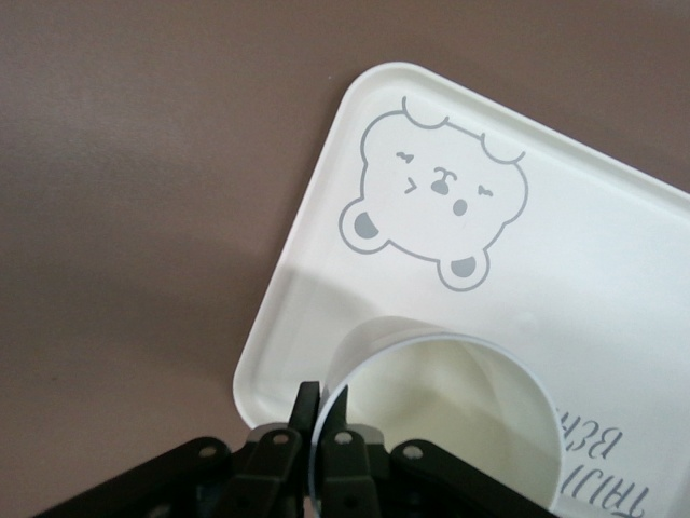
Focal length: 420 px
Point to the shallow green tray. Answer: I can't spot any shallow green tray.
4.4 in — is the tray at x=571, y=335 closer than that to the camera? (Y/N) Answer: N.
